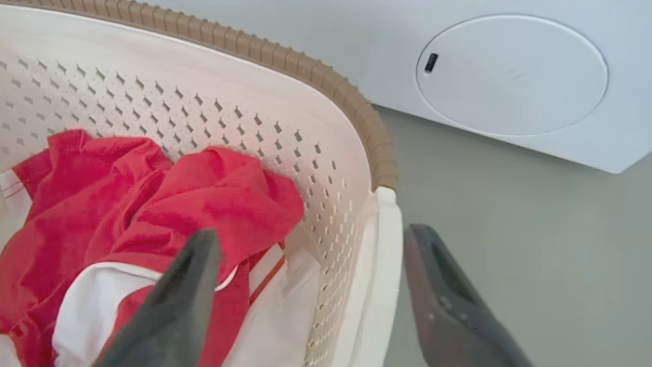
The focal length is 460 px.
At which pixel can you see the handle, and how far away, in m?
(371,321), 0.145 m

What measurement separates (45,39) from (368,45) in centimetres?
19.1

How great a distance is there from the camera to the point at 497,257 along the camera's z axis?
0.31 metres

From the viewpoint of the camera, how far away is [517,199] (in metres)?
0.33

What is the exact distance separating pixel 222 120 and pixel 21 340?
158mm

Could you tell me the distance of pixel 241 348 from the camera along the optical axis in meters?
0.24

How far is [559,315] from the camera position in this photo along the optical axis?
294mm

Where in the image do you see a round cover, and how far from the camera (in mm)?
(514, 75), 288 mm

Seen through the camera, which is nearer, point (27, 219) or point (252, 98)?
point (252, 98)

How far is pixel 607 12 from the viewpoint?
0.768ft

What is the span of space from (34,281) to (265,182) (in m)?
0.16

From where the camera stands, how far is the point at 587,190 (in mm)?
327

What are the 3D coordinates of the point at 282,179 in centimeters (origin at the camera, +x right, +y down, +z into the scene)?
(-2.5, -0.2, 26.1)

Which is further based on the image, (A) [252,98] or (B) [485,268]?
(B) [485,268]

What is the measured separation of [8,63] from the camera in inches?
10.58

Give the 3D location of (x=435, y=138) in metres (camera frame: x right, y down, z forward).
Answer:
(0.081, -0.033, 0.346)

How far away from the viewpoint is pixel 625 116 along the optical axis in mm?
290

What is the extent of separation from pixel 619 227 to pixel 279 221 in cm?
23.4
